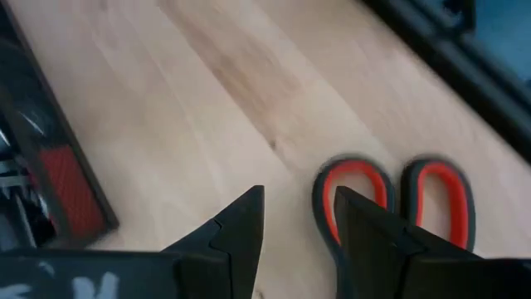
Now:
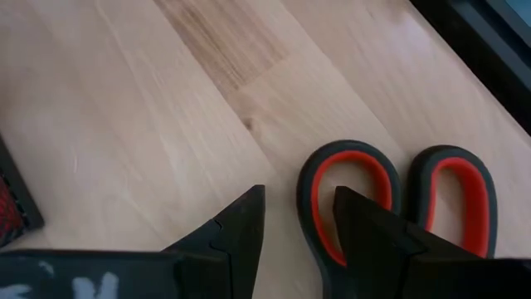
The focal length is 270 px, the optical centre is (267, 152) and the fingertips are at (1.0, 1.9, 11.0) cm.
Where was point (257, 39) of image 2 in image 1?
[275, 75]
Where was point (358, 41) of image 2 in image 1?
[358, 74]
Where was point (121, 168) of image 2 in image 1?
[175, 181]
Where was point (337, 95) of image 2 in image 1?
[341, 118]
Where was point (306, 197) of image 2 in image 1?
[319, 202]
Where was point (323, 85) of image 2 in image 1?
[329, 111]
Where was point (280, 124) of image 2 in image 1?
[297, 144]
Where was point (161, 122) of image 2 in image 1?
[204, 144]
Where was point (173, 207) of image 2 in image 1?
[214, 209]
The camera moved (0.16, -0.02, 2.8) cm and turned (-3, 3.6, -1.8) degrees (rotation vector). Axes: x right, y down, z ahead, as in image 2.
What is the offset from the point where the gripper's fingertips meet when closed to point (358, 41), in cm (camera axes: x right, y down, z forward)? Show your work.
Match in image 1: (358, 74)
Lens distortion: small
Corrected for the turn = (358, 74) rotated by (3, -3.6, 1.8) degrees = (343, 63)
Parallax in y = 63 - 41 = 22 px
Pixels from centre = 63 - 152 = -89 px
Depth = (focal length × move down - pixels from centre × move ahead) / parallax = (270 × (-0.02) - (-89) × 2.8) / 22 = (-5.4 - (-249.2)) / 22 = 243.8 / 22 = 11.1 cm
Right of the camera = (x - centre x) × depth / focal length = (358 - 267) × 11.1 / 270 = 3.7 cm
Down from the camera = (y - centre y) × depth / focal length = (41 - 152) × 11.1 / 270 = -4.6 cm
From the fingertips = (right, down, depth) - fingertips = (3.7, -4.6, 11.1) - (1.0, 1.9, 11.0) = (2.7, -6.5, 0.1) cm
Would the fingertips close on that exact spot? no
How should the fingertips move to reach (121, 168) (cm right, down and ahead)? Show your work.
Match in image 1: (175, 181)
Lens distortion: small
Corrected for the turn = (175, 181) rotated by (3, -3.6, 1.8) degrees = (155, 164)
Parallax in x = 155 - 121 = 34 px
Pixels from centre = 155 - 267 = -112 px
Depth = (focal length × move right - pixels from centre × move ahead) / parallax = (270 × 0.16 - (-112) × 2.8) / 34 = (43.2 - (-313.6)) / 34 = 356.8 / 34 = 10.5 cm
Right of the camera = (x - centre x) × depth / focal length = (121 - 267) × 10.5 / 270 = -5.7 cm
Down from the camera = (y - centre y) × depth / focal length = (168 - 152) × 10.5 / 270 = 0.6 cm
From the fingertips = (right, down, depth) - fingertips = (-5.7, 0.6, 10.5) - (1.0, 1.9, 11.0) = (-6.7, -1.3, -0.5) cm
Would the fingertips close on that exact spot? no
